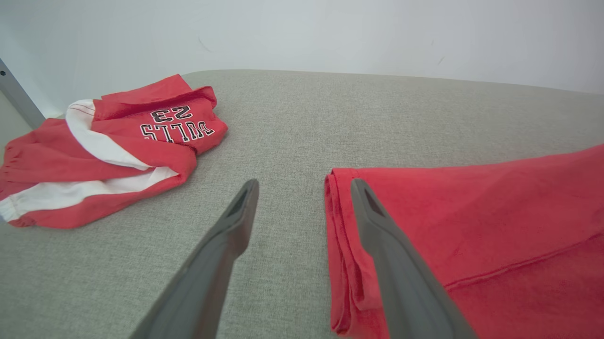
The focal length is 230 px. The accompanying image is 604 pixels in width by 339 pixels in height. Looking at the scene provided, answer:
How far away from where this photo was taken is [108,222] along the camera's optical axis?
0.18 meters

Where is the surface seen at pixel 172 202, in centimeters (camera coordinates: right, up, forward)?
(-10.9, -1.9, 19.2)

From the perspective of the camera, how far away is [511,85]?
1.171 feet

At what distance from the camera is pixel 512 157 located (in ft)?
0.70

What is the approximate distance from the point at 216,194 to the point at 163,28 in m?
0.58

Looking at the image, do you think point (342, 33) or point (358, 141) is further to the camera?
point (342, 33)

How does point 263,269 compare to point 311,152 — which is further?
point 311,152

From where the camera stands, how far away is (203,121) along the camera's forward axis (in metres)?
0.24

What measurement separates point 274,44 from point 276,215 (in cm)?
50.8

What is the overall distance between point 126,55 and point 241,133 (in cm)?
59.3

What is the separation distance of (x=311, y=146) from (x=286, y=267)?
0.12 meters

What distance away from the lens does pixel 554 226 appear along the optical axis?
0.548 ft

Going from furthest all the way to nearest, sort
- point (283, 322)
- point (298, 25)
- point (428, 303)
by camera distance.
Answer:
point (298, 25) > point (283, 322) > point (428, 303)

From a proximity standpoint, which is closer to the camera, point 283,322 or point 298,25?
point 283,322

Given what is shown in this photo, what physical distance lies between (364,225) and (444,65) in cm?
62.5

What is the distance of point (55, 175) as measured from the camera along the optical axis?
17.9 centimetres

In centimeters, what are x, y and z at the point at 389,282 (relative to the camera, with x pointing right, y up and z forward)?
(2.7, -3.2, 7.1)

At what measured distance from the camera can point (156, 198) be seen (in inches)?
7.65

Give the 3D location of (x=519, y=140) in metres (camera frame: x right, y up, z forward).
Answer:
(0.232, 0.043, 0.234)

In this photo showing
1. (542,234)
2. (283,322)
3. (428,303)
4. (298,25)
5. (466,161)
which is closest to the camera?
(428,303)

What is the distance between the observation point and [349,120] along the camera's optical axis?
0.863 feet

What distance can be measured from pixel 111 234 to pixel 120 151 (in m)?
0.07

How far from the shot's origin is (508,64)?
519 mm
